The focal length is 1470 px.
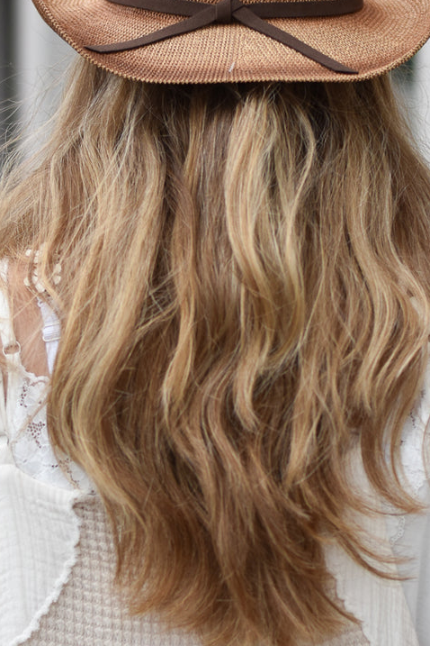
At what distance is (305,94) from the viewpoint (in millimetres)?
1388

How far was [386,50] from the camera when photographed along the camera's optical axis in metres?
1.41

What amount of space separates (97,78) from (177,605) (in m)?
0.53

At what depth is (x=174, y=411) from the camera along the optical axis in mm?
1276

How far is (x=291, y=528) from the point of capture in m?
1.28

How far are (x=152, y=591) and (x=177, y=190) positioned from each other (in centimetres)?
36

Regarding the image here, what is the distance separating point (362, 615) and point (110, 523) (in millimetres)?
250

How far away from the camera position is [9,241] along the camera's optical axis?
140 cm

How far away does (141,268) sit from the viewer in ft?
4.22

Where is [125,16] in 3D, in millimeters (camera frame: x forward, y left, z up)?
(1444, 87, 298)

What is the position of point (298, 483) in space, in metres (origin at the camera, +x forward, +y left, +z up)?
(1.27, -0.07, -0.14)

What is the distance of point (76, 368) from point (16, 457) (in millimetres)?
114

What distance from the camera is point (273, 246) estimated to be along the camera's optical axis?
1.29 meters

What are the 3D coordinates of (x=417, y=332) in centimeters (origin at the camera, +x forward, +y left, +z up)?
(129, -18, -1)

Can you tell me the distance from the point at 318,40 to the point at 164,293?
0.99 ft

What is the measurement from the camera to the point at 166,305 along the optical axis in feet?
4.28

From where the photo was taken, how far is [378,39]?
4.71ft

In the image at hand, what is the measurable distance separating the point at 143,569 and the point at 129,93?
1.49ft
